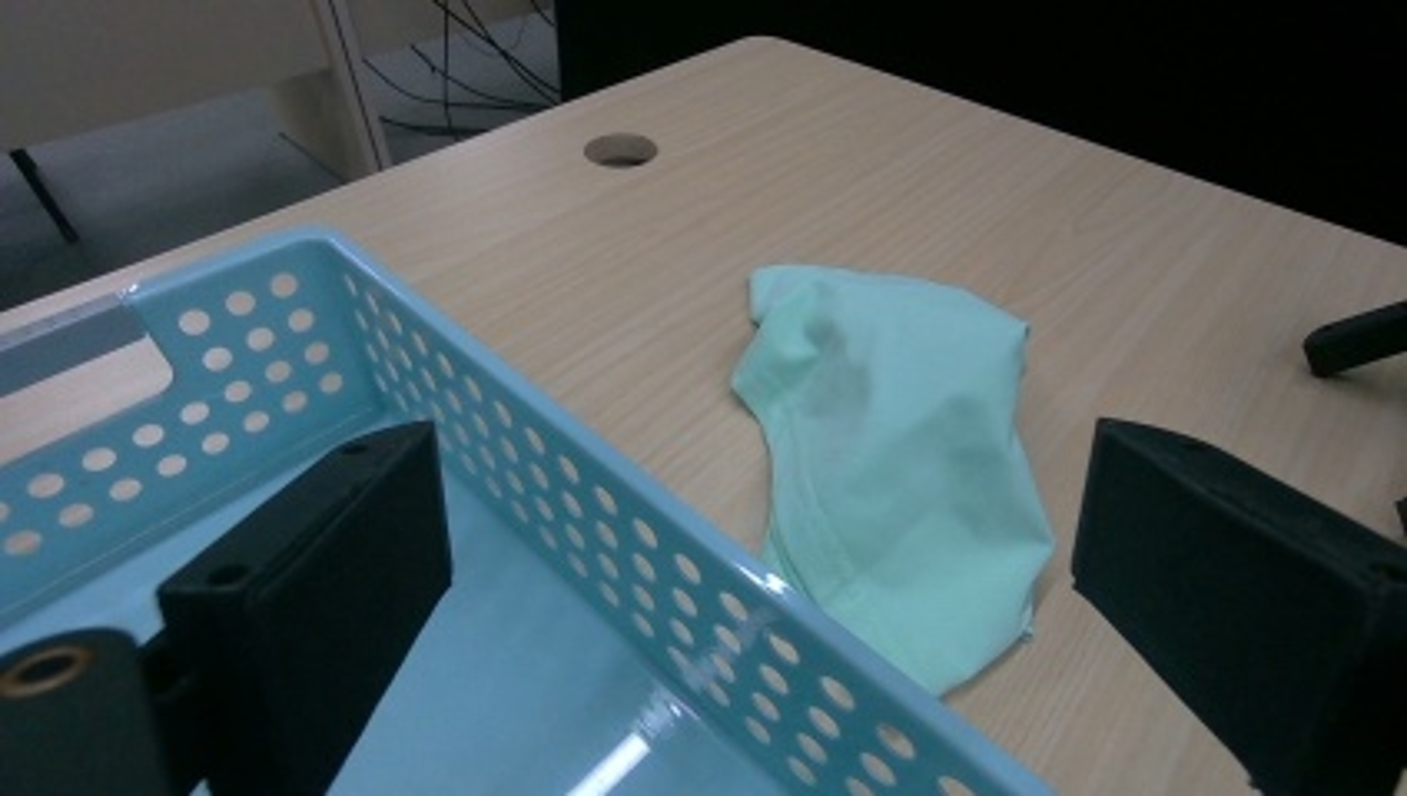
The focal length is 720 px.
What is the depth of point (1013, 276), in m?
0.391
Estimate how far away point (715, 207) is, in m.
0.432
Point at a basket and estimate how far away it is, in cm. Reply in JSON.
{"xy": [628, 668], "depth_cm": 22.9}
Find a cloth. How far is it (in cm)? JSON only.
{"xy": [877, 376], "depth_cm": 25.6}
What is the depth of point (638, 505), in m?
0.181
